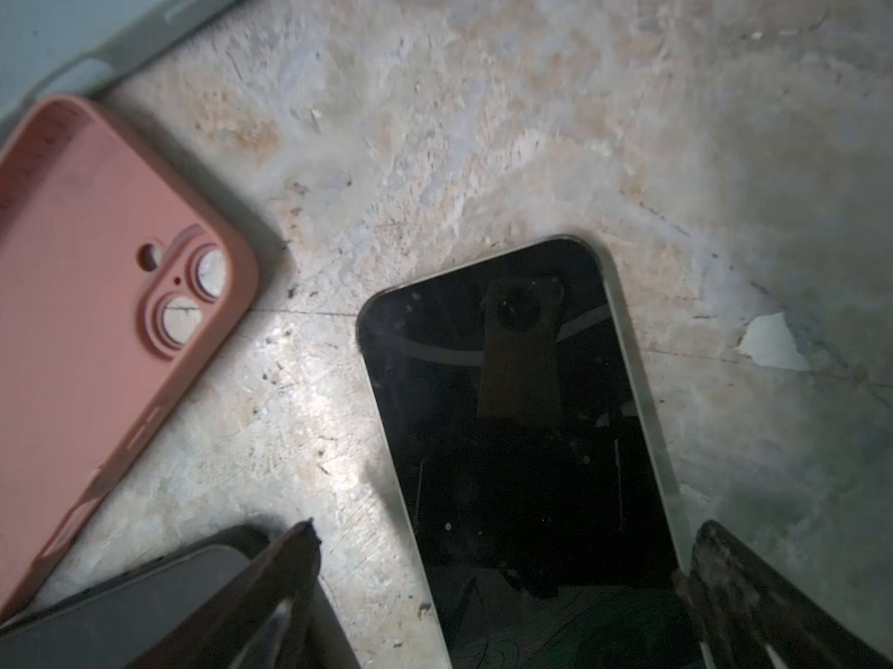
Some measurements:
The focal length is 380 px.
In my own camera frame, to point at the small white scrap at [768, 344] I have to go up.
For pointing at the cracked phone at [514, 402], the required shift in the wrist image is up.
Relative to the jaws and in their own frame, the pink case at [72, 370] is thirteen centimetres left, three centimetres up and four centimetres forward.
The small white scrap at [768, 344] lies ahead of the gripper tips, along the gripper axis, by three centimetres.
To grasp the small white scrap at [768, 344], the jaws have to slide right.
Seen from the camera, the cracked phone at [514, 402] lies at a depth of eleven centimetres.
